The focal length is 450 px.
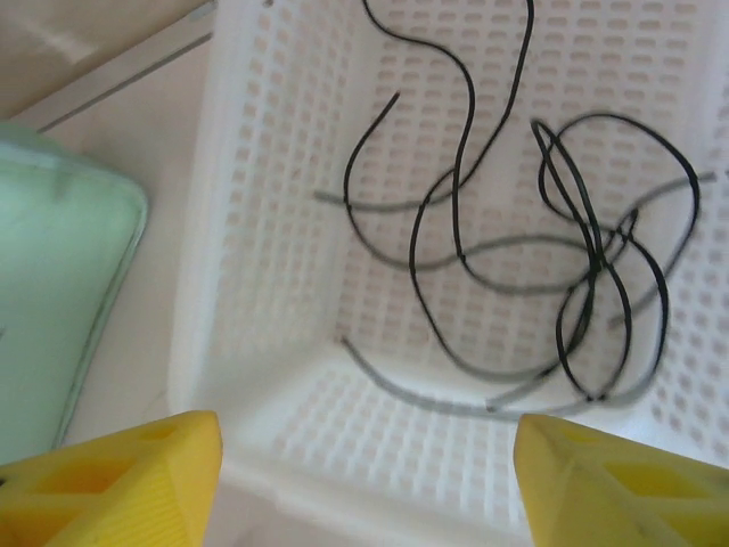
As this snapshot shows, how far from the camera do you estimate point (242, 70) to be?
0.20 metres

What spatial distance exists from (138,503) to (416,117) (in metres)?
0.26

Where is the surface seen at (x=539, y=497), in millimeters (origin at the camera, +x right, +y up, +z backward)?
(33, -41, -82)

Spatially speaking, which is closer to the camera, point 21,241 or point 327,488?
point 327,488

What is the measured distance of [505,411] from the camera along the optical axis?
25.3 cm

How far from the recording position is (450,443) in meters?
0.22

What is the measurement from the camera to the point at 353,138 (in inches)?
11.10

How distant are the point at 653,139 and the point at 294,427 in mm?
244

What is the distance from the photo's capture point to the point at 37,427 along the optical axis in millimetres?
318

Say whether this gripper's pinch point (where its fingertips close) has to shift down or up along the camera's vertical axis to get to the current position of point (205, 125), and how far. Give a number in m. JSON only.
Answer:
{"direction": "up", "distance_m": 0.100}

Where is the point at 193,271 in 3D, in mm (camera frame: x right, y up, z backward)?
(-78, 1, -206)

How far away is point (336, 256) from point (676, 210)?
0.631ft

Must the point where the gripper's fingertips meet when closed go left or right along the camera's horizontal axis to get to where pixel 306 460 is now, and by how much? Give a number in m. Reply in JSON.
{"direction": "left", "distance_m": 0.027}

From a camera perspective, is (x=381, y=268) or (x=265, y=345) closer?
(x=265, y=345)

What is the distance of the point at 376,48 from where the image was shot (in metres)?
0.28

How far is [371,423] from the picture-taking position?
9.22 inches

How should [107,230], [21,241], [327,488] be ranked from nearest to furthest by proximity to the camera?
[327,488] < [21,241] < [107,230]

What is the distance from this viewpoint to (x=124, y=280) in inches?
13.24

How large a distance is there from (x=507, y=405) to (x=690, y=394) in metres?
0.09

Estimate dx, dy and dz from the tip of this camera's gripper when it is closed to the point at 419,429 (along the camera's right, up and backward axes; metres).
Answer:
(0.029, -0.048, -0.140)

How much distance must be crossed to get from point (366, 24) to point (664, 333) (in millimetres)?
245

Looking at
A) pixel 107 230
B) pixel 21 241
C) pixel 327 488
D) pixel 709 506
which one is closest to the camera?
pixel 709 506

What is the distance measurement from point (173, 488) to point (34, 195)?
0.759ft

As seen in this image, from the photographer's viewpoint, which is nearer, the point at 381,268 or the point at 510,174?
the point at 510,174

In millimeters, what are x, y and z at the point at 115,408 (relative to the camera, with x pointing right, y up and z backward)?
(-191, -104, -344)

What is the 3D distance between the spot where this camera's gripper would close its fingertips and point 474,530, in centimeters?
11.8

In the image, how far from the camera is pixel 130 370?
0.34 m
